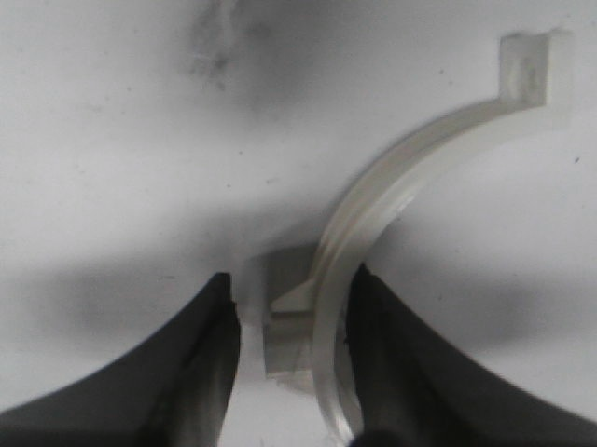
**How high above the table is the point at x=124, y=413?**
About 66 millimeters

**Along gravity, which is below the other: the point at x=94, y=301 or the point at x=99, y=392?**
The point at x=94, y=301

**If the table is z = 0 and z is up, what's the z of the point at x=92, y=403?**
About 62 millimeters

